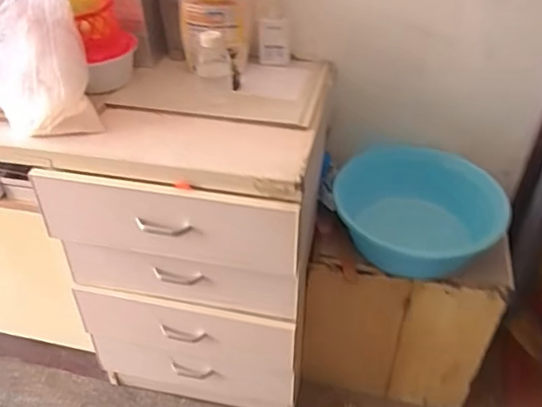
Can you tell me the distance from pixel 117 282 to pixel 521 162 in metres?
0.92

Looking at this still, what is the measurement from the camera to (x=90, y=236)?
1035 mm

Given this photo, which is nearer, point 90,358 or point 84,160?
point 84,160

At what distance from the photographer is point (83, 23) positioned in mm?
1031

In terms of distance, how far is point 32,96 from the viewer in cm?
95.7

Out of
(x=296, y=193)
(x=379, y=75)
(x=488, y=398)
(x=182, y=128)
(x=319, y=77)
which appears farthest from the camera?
(x=488, y=398)

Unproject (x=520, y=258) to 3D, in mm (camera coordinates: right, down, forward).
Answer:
(606, 132, 1353)

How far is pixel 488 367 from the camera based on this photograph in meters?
1.51

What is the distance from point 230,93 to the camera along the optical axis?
3.559 ft

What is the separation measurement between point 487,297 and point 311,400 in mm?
535

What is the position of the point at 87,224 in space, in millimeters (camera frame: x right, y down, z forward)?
(-338, 39, 1015)

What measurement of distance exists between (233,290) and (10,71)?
0.56m

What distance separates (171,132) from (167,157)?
3.58 inches

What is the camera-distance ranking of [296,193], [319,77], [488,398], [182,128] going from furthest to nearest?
1. [488,398]
2. [319,77]
3. [182,128]
4. [296,193]

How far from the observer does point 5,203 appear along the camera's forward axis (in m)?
1.15

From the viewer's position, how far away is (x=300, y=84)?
117.4 centimetres

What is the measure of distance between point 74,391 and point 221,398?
392 mm

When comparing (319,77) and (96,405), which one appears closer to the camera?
(319,77)

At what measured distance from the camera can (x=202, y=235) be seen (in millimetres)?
980

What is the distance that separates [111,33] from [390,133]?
68.2 cm

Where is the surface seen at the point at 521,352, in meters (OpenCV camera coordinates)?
(0.664, 0.394, 1.479)

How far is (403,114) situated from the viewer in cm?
131.5

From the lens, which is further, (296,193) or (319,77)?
(319,77)
